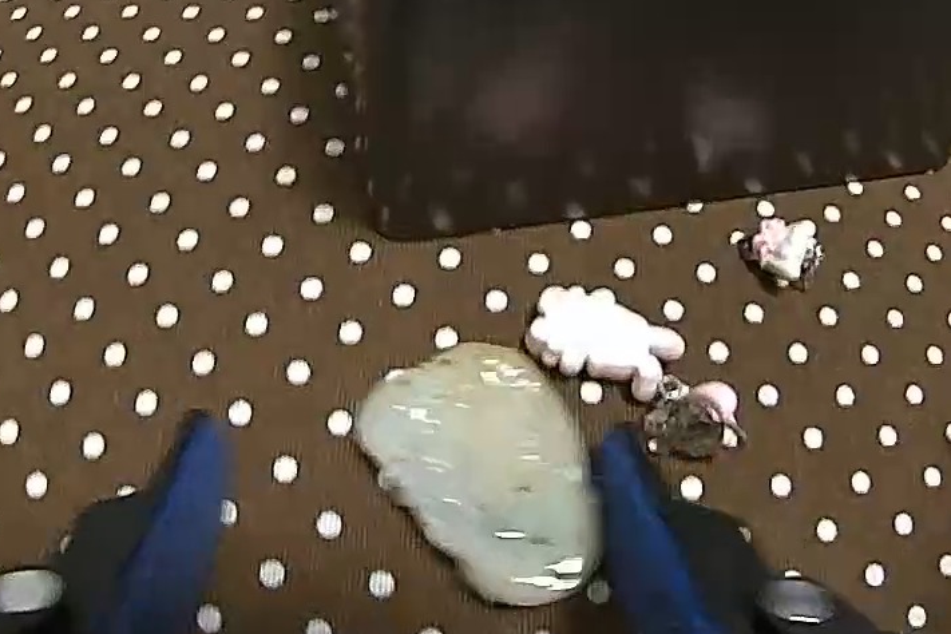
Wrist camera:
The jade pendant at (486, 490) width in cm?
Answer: 3.0 cm
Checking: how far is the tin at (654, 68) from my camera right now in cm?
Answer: 12.7 cm
